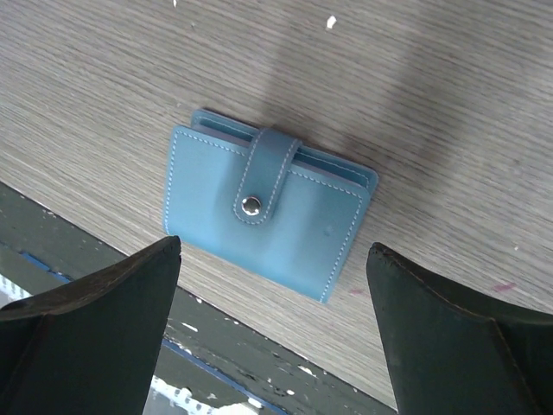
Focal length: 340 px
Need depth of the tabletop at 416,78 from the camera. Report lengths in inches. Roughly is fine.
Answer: The distance from the camera to the tabletop at 416,78 is 6 in.
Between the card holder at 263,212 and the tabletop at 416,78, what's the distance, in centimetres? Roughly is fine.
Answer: Taking depth into account, the card holder at 263,212 and the tabletop at 416,78 are 9 cm apart.
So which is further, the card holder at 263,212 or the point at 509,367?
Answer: Between the card holder at 263,212 and the point at 509,367, the one lying at greater depth is the card holder at 263,212.
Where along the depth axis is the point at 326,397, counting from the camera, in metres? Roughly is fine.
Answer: The distance between the lens and the point at 326,397 is 0.24 m.
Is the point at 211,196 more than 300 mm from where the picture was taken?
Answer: nope
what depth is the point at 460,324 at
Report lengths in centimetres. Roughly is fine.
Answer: The distance between the lens and the point at 460,324 is 7 cm.
